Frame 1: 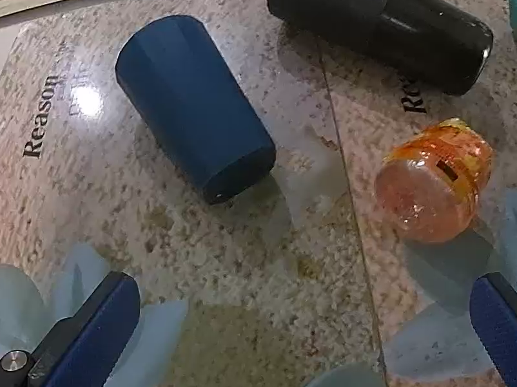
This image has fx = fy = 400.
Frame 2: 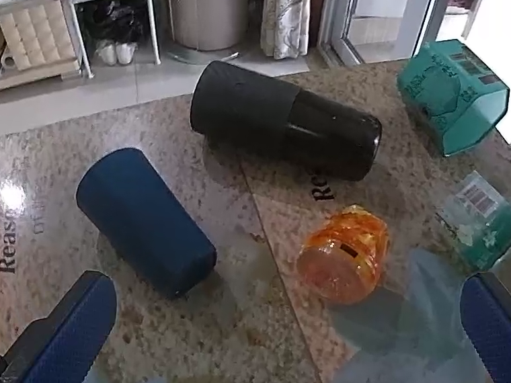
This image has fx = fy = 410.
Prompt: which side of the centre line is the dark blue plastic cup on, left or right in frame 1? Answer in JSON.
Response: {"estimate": "left"}

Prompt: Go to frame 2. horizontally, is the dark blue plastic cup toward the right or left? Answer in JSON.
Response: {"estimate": "left"}

